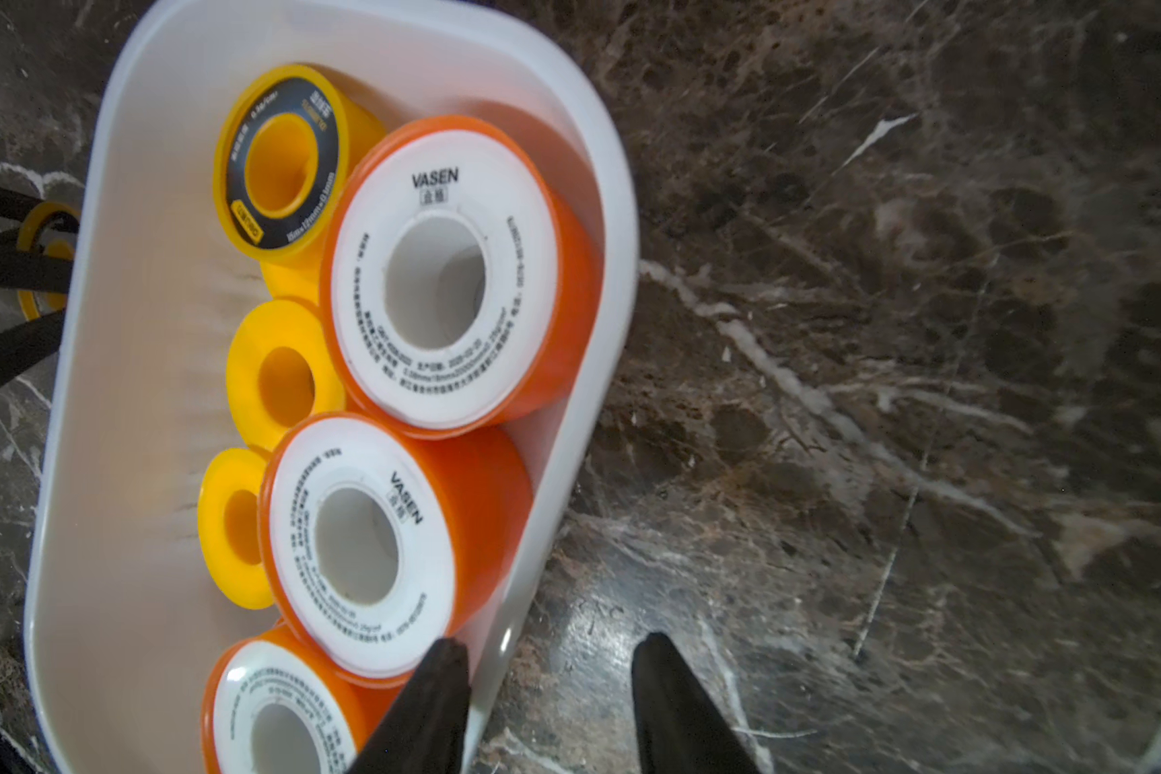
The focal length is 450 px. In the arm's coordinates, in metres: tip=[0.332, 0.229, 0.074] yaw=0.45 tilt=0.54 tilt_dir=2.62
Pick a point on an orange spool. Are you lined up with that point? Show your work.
Orange spool: pixel (361, 546)
Where the gripper would land: (612, 555)
Offset right in the image ≈ -0.065 m
Offset up in the image ≈ 0.009 m
Image right, in the arm's axes = (cos(yaw), sin(yaw)) = (cos(0.45), sin(0.45)) = (0.900, 0.435)
Image up, in the arm's axes = (-sin(yaw), cos(yaw)) = (-0.435, 0.900)
Move = offset right * image right + offset up * image up = -0.065 * (0.900, 0.435) + 0.009 * (-0.435, 0.900) = (-0.062, -0.020) m
New position = tip + move = (0.332, 0.229) + (-0.062, -0.020) = (0.270, 0.209) m
Distance to move = sqrt((-0.062)^2 + (-0.020)^2) = 0.065 m
Lined up (within 0.02 m)? 0.065 >= 0.02, so no
